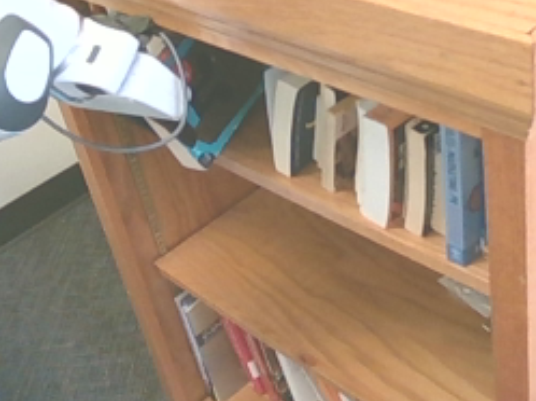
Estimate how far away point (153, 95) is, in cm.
85.2
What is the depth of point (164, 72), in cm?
86.0
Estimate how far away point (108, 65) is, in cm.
83.1
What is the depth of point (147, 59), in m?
0.852
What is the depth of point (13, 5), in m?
0.781
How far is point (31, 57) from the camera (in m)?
0.764
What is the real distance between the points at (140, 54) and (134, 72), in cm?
2.0
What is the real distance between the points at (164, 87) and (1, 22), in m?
0.172
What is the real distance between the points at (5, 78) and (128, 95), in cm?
13.3
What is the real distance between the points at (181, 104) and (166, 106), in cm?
1.9
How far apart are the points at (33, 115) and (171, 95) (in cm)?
14.9
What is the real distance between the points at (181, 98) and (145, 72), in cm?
4.9
